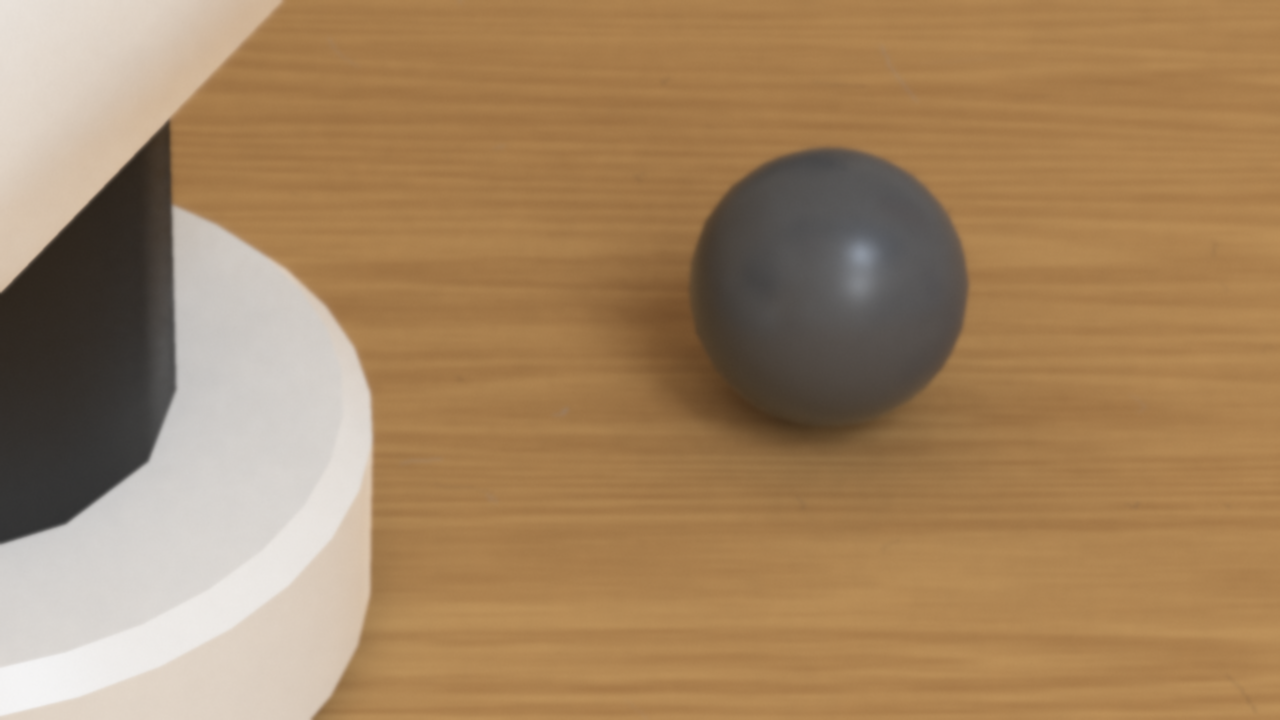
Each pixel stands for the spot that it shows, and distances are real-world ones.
From point x=839, y=288 to point x=143, y=291 it is 11 cm.
distance from point x=851, y=227 to the ball near x=828, y=286 is roughly 1 cm
The distance from point x=873, y=232 to point x=843, y=589 is 5 cm.
The ball near x=828, y=286 sits 51 cm from the camera.
